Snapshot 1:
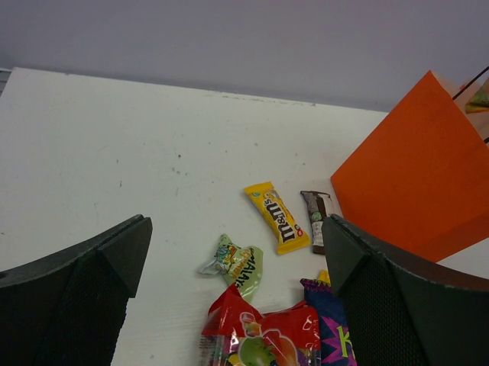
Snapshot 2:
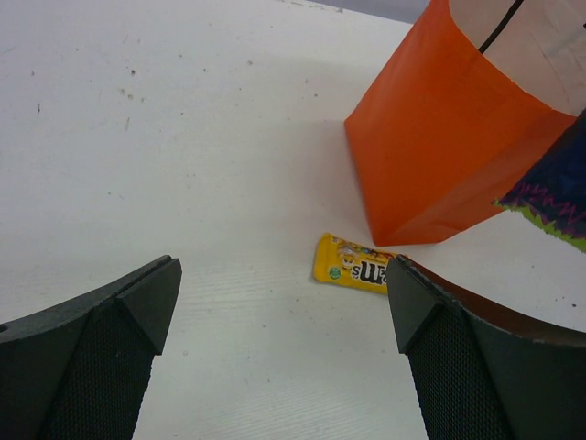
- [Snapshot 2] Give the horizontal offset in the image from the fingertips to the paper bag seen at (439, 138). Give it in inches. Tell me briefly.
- It comes to 5.6 inches right.
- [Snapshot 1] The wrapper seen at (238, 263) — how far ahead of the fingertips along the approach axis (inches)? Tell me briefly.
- 4.9 inches ahead.
